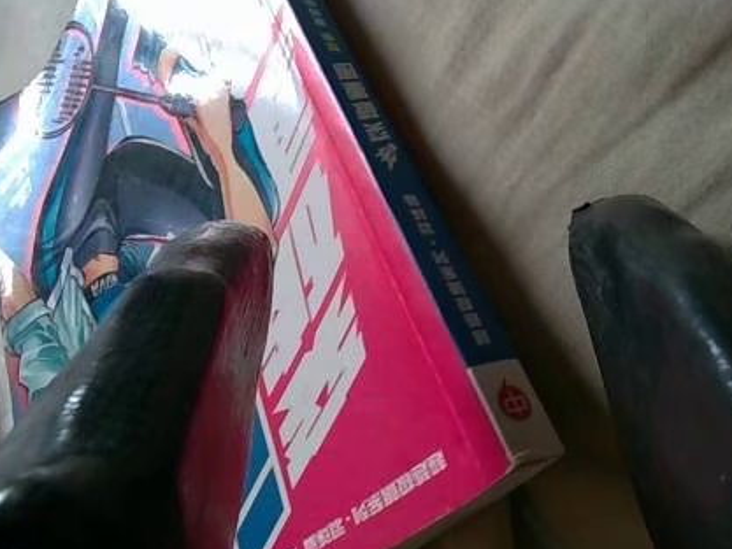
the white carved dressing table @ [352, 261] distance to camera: not in view
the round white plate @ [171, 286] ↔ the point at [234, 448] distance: not visible
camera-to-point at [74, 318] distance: 8.3 inches
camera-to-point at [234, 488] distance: 3.2 inches
